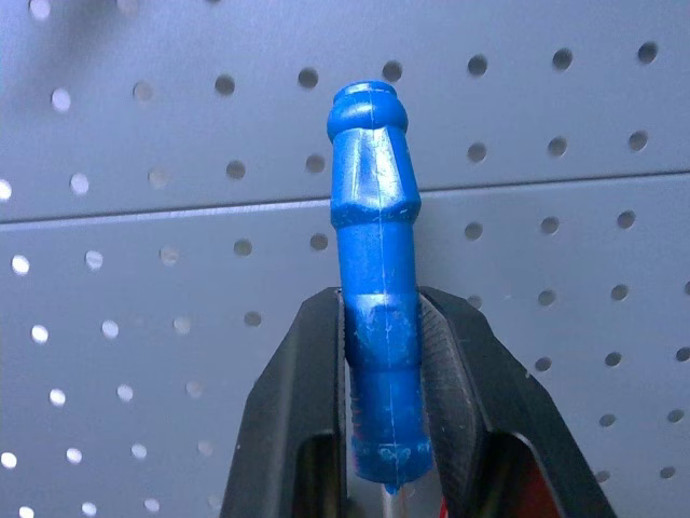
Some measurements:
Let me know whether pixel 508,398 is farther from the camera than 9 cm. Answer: No
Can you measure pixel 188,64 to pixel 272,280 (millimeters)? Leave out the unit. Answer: 66
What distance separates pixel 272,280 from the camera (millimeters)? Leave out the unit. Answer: 132
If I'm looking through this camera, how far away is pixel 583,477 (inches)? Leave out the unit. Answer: 2.2
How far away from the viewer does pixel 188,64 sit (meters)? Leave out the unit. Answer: 0.118
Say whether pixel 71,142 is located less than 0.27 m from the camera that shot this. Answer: Yes
